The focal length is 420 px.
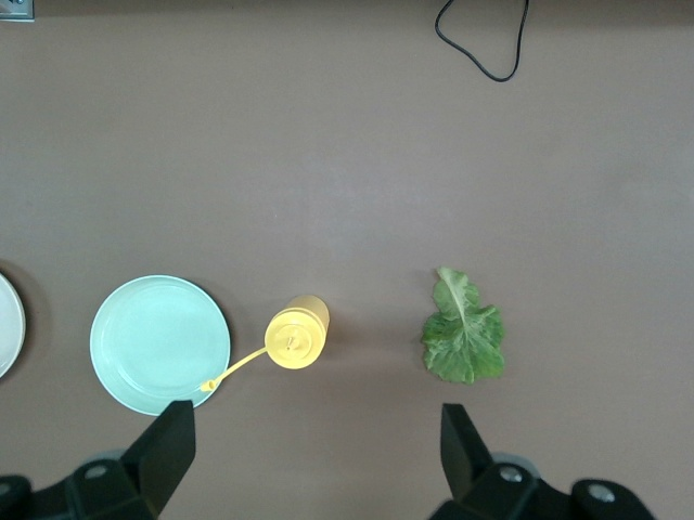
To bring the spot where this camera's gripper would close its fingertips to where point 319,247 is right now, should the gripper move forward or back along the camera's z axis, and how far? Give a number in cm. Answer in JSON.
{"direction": "forward", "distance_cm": 43.9}

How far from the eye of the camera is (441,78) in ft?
1.948

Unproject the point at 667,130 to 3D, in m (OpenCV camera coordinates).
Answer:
(0.452, -0.187, 0.591)

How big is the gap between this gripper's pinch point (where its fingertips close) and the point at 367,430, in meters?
0.484

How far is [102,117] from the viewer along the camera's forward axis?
603mm

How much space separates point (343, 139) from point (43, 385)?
0.570m

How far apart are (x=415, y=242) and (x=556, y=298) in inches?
8.61

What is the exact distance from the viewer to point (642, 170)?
59.3 cm

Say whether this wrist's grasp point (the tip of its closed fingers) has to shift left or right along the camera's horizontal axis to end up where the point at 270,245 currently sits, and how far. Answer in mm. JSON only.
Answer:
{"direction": "left", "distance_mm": 103}

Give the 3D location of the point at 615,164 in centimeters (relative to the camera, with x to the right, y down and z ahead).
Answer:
(37.9, -14.0, 59.3)

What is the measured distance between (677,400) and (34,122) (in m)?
1.015

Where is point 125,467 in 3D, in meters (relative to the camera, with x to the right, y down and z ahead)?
(-0.061, 0.056, 0.113)

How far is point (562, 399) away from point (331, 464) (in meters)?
0.349

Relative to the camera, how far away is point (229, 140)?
1.970 ft

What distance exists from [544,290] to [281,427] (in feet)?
1.409

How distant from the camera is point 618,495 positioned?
0.093 meters

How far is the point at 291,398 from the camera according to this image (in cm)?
60.9

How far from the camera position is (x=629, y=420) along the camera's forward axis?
60.2cm

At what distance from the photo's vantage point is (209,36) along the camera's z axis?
597 mm

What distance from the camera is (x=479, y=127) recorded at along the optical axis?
23.41 inches

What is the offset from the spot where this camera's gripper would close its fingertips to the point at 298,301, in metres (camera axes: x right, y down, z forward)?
(-0.056, -0.007, 0.391)

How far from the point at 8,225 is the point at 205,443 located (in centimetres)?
43.1
